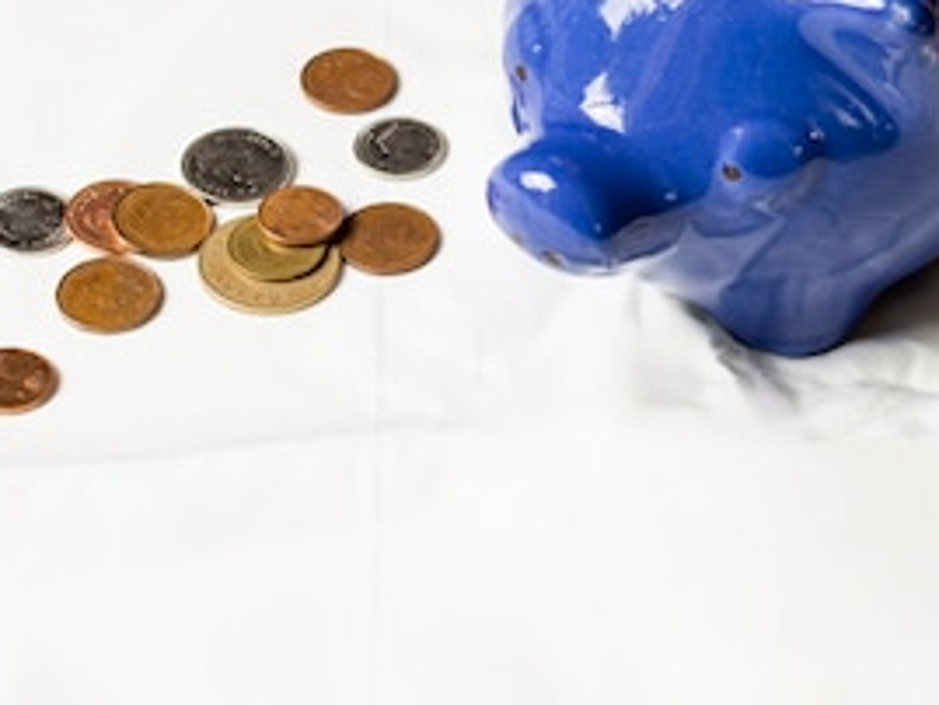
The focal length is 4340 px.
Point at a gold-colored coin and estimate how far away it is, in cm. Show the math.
Location: (263, 287)
Edges: (204, 266), (329, 291)
Span in the image = √((329 − 204)² + (291 − 266)²) = 127 px
Actual span ≈ 2.3 cm
Distance from the camera = focal length × actual span ÷ span in the image = 4340 × 2.3 ÷ 127 = 78.6 cm
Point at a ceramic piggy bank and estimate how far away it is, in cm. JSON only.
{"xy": [783, 47], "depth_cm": 70.6}
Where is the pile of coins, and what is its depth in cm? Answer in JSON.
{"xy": [221, 246], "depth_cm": 77.8}
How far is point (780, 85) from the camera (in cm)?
70.5
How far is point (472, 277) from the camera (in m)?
0.776
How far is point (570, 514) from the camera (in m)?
0.729
